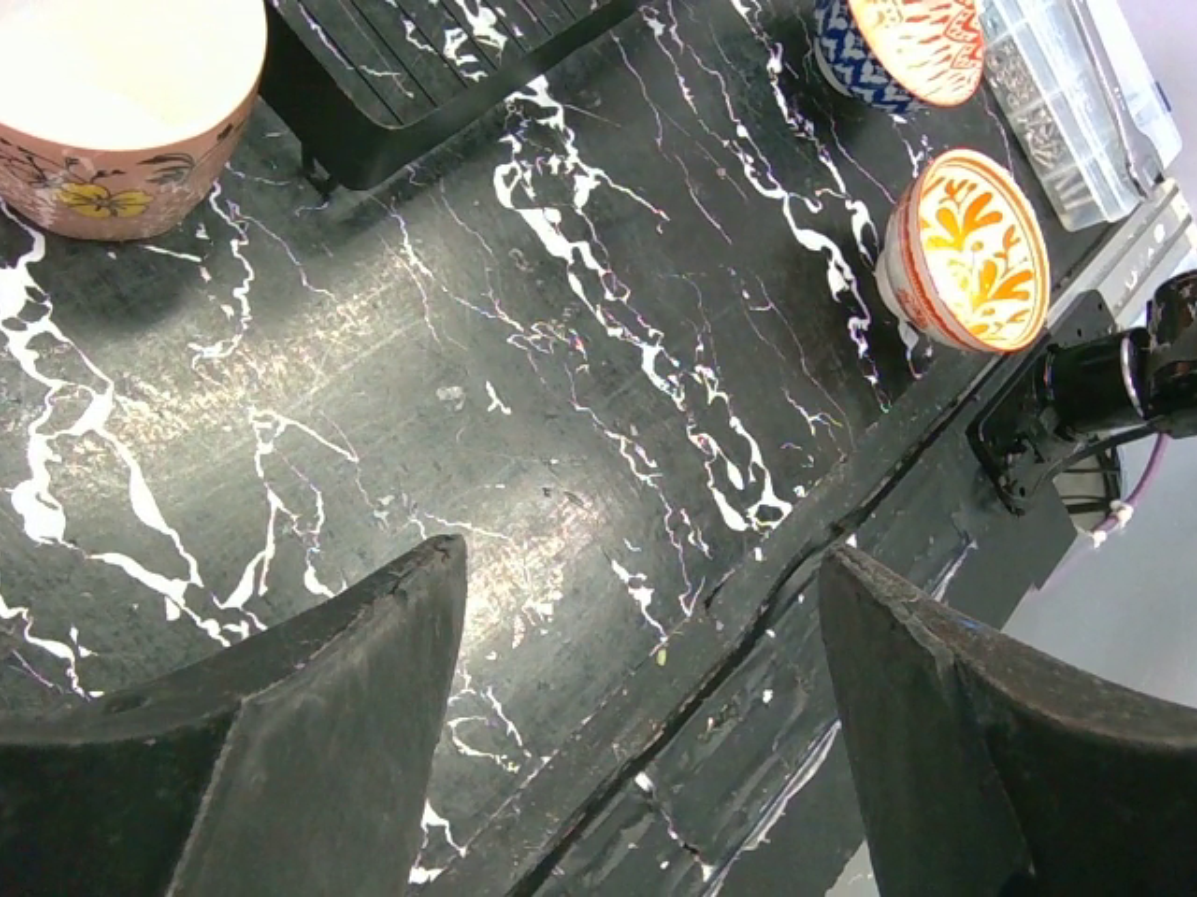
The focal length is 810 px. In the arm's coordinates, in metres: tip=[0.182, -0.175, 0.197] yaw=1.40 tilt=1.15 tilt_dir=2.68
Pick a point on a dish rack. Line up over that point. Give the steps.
Dish rack: at (388, 70)
Going straight down, the gripper lands at: (373, 578)
Gap right in the image ~ -0.010 m
Gap up in the image ~ 0.210 m
Image right, in the arm's axes = (cos(yaw), sin(yaw)) = (cos(1.40), sin(1.40)) = (0.170, 0.985)
Image up, in the arm's axes = (-sin(yaw), cos(yaw)) = (-0.985, 0.170)
Move = gap right * image right + gap up * image up = -0.010 * (0.170, 0.985) + 0.210 * (-0.985, 0.170) = (-0.209, 0.026) m
New position = tip + move = (0.182, -0.175) + (-0.209, 0.026) = (-0.027, -0.149) m
Distance to move = sqrt((-0.209)**2 + 0.026**2) = 0.211 m
Already lined up (within 0.02 m)? 0.211 >= 0.02, so no
